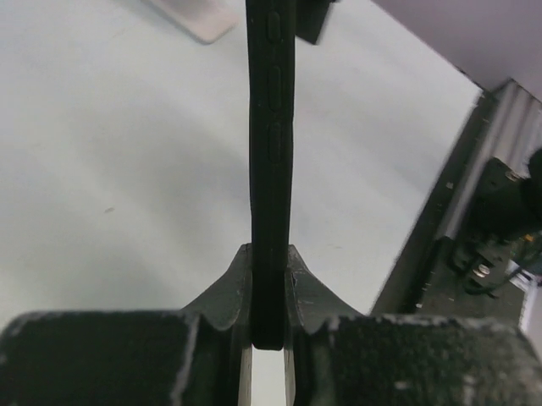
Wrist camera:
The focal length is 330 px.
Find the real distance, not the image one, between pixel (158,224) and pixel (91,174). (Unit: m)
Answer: ~0.075m
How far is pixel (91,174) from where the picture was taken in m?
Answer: Maybe 0.292m.
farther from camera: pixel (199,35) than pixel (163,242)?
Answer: Yes.
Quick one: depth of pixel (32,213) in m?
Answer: 0.266m.
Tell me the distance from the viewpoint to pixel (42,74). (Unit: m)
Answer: Around 0.314m.
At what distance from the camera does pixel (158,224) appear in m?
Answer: I'd say 0.294m.
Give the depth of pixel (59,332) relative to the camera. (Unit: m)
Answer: Around 0.033m.
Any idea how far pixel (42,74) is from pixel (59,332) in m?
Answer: Estimated: 0.372m.
